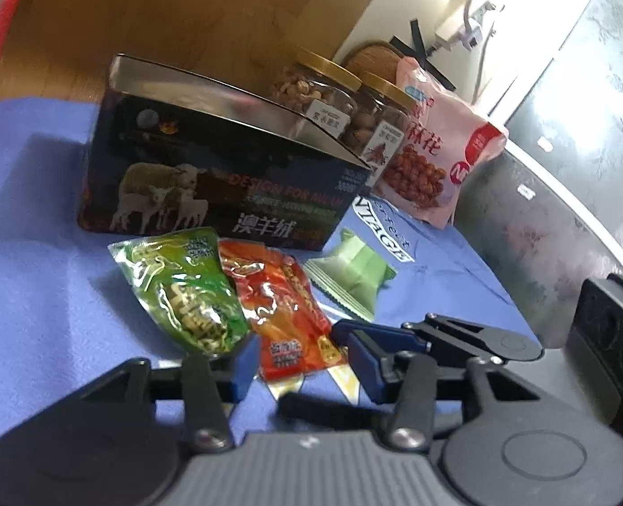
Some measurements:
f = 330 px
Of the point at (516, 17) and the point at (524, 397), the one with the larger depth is the point at (516, 17).
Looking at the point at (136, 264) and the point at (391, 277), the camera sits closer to the point at (136, 264).
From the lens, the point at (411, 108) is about 42.9 centimeters away.
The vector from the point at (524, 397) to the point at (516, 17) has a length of 84.2 centimeters.
